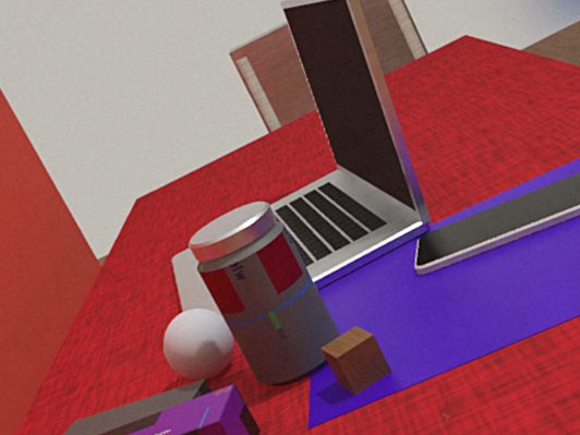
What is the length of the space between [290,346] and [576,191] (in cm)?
25.9

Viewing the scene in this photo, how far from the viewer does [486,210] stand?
32.03 inches

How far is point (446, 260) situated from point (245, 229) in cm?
18.1

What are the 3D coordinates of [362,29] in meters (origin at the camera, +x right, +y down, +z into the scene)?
(0.061, -0.157, 0.817)

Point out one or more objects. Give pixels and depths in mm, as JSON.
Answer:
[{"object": "laptop", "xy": [362, 147], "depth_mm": 989}, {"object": "cube", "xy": [355, 360], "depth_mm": 630}, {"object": "ball", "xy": [198, 343], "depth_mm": 753}, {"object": "phone", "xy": [510, 221], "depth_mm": 765}]

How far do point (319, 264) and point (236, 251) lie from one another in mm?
222

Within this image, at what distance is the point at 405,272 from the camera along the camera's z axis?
79.6 centimetres

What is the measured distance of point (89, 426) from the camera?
0.73 m

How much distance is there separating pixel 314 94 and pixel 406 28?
1173mm

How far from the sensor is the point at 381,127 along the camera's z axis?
0.87 m

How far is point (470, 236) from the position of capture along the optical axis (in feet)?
2.55

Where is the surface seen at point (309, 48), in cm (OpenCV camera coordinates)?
(2.1, -18.6, 107.2)

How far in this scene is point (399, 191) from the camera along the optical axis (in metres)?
0.90

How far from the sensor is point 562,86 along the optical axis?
3.630ft

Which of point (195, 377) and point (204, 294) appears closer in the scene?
point (195, 377)

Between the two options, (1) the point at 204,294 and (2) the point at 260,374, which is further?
(1) the point at 204,294

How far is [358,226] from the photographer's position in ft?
3.05
